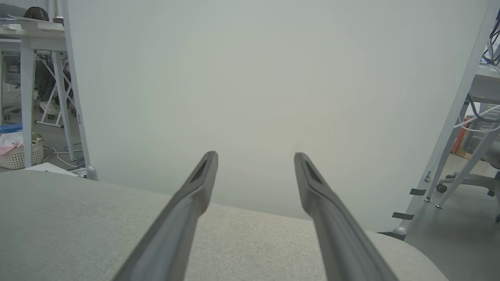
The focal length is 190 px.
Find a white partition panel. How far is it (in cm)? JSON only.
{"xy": [253, 78], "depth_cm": 55.6}
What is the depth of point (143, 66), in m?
0.605
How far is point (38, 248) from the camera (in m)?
0.273
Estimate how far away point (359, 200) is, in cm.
60.9
